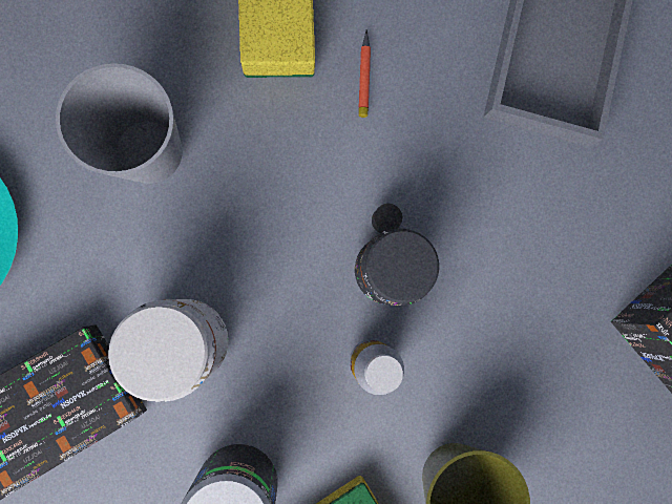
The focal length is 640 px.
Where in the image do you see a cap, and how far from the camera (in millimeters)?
(386, 217), 604 millimeters

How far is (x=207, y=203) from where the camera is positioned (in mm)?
622

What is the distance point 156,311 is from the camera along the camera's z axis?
1.617 feet

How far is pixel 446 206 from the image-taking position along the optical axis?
634 mm

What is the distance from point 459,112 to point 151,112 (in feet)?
0.974

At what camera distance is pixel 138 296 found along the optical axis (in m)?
0.612

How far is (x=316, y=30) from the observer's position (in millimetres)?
639

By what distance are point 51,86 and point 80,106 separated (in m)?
0.114

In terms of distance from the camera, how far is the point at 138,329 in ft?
1.611

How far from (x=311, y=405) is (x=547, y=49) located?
43.0 cm

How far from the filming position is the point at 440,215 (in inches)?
24.94

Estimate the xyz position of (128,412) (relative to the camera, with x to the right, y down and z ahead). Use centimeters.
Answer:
(-18.0, 13.9, 56.8)

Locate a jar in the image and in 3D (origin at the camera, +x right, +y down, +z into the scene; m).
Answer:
[167, 349], at (-0.127, 0.073, 0.491)

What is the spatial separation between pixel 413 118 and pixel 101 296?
1.134 feet

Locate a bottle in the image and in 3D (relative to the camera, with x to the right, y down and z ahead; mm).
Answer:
(376, 366), at (33, 93, 519)

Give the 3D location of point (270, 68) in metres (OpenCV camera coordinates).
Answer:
(-0.062, -0.173, 0.608)

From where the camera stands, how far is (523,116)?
613 mm
